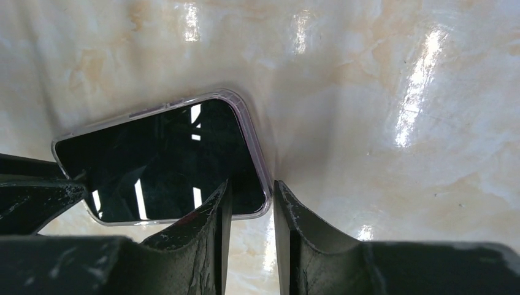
**Question:** What's the left-right separation from the fingertips to the phone? Report lengths in centimetres.
**Answer:** Roughly 6.2 centimetres to the left for the phone.

**Question:** Along the gripper's pointing direction, how far is the fingertip plane from the phone? Report lengths in centimetres.
**Answer:** I'd say 2.0 centimetres.

